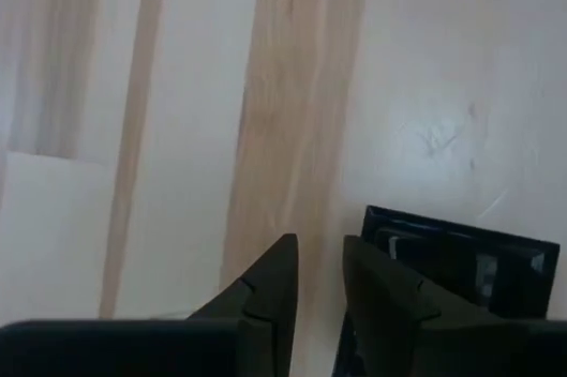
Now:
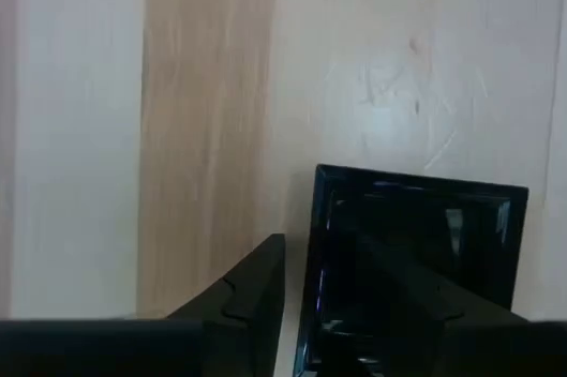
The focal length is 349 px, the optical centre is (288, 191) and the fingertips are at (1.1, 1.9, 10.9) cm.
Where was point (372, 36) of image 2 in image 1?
[435, 103]
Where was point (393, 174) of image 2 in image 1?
[436, 220]
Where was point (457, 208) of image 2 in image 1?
[493, 255]
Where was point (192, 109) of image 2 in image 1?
[278, 154]
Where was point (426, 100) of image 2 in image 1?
[480, 159]
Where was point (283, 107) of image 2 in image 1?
[353, 155]
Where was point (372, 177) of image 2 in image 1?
[416, 220]
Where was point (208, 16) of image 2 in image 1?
[298, 81]
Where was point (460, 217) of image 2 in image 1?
[495, 264]
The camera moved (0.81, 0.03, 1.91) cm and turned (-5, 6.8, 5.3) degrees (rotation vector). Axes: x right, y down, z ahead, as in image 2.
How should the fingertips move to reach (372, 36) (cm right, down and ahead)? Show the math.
Match in image 1: (435, 103)
Lens distortion: small
Without the rotation = (435, 103) rotated by (5, -6.8, -5.3) degrees = (382, 63)
Shift in y = 63 − 36 = 27 px
Pixels from centre = 63 − 191 = -128 px
Depth = (focal length × move down − pixels from centre × move ahead) ÷ shift = (349 × 0.03 − (-128) × 1.91) ÷ 27 = (10.47 − (-244.48)) ÷ 27 = 254.95 ÷ 27 = 9.4 cm
Right of the camera = (x − centre x) × depth ÷ focal length = (372 − 288) × 9.4 ÷ 349 = 2.3 cm
Down from the camera = (y − centre y) × depth ÷ focal length = (36 − 191) × 9.4 ÷ 349 = -4.2 cm
From the fingertips = (right, down, depth) − fingertips = (2.3, -4.2, 9.4) − (1.1, 1.9, 10.9) = (1.2, -6.1, -1.5) cm
Between the fingers? no
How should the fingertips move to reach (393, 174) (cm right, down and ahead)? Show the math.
Match in image 1: (436, 220)
Lens distortion: small
Without the rotation = (436, 220) rotated by (5, -6.8, -5.3) degrees = (390, 178)
Shift in y = 178 − 174 = 4 px, too small to triangulate
Estimated depth ≈ 9.6 cm
Right of the camera = (x − centre x) × depth ÷ focal length = (393 − 288) × 9.6 ÷ 349 = 2.9 cm
Down from the camera = (y − centre y) × depth ÷ focal length = (174 − 191) × 9.6 ÷ 349 = -0.5 cm
From the fingertips = (right, down, depth) − fingertips = (2.9, -0.5, 9.6) − (1.1, 1.9, 10.9) = (1.8, -2.4, -1.3) cm
Between the fingers? no
